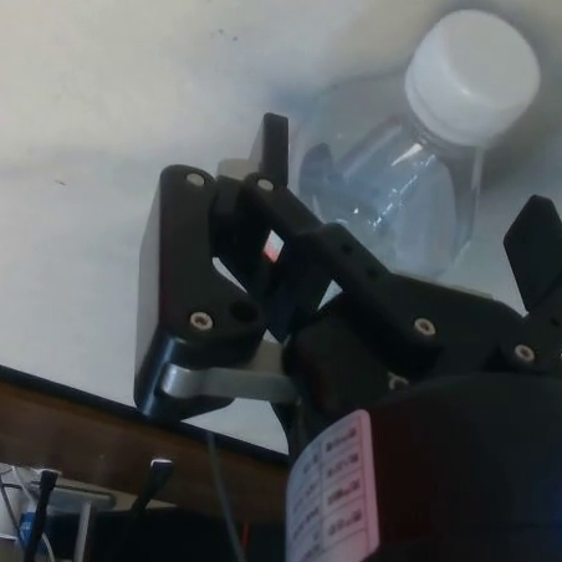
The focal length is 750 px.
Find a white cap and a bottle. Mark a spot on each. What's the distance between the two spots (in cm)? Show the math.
White cap: at (473, 77), depth ~ 18.8 cm
Bottle: at (387, 152), depth ~ 23.5 cm
Offset in the image plane ~ 2.0 cm
Depth offset = 23.5 - 18.8 = 4.7 cm
Distance = sqrt(offset in the image plane**2 + depth offset**2) = sqrt(2.0**2 + 4.7**2) = 5.1 cm
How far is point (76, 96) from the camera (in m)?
0.274
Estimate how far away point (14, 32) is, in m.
0.249
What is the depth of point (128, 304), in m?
0.443
